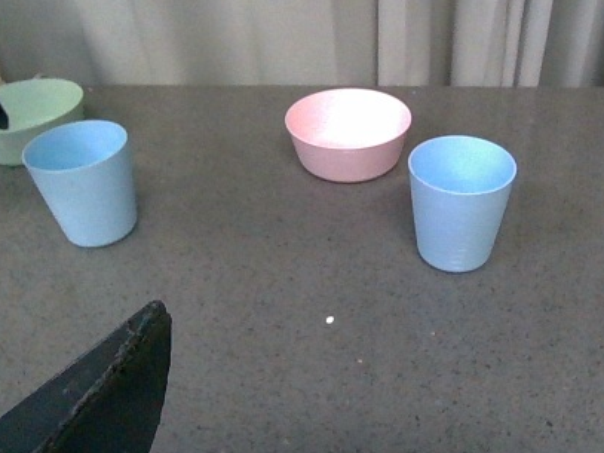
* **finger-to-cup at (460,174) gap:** 370 millimeters
